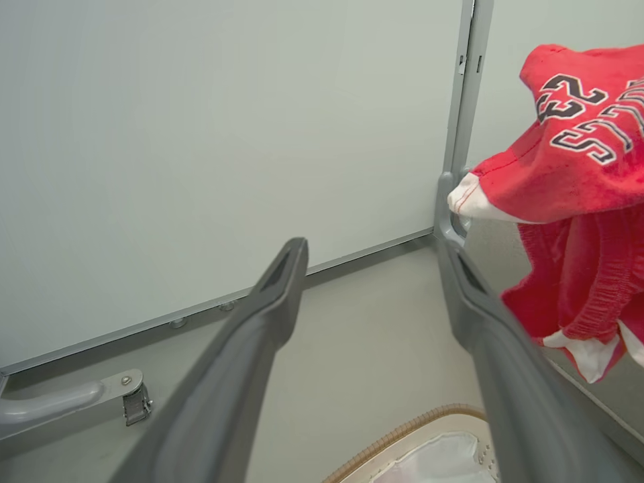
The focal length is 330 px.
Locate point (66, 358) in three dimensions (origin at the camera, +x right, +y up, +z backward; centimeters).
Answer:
(-47.3, -21.8, -65.8)

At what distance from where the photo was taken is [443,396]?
53.6 cm

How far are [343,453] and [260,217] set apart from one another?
40.2 centimetres

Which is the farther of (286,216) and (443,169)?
(443,169)

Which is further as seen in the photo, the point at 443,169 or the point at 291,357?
the point at 443,169

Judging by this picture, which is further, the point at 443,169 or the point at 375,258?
the point at 375,258

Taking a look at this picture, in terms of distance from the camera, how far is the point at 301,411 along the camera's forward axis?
0.54 m

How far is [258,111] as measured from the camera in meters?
0.52

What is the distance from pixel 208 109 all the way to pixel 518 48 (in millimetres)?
644

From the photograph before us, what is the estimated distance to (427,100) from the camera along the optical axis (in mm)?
632

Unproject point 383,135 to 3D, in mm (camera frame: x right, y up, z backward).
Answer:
(120, 207, -632)

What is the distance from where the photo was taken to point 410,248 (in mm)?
876

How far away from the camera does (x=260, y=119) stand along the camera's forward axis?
527 millimetres

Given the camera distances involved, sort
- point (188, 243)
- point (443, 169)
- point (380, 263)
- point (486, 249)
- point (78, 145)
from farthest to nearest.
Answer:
point (380, 263)
point (443, 169)
point (188, 243)
point (486, 249)
point (78, 145)

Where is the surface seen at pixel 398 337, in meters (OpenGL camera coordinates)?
(0.151, -0.189, -0.644)

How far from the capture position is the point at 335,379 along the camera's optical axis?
0.58 metres

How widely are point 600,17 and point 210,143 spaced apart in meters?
0.94

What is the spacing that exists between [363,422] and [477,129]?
25.73 inches

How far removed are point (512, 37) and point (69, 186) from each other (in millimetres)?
829

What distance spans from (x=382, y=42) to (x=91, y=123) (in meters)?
0.45

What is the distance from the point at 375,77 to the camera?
0.57 m

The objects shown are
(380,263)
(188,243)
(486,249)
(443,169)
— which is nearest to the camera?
(486,249)

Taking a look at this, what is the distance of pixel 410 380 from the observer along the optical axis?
56.7 cm
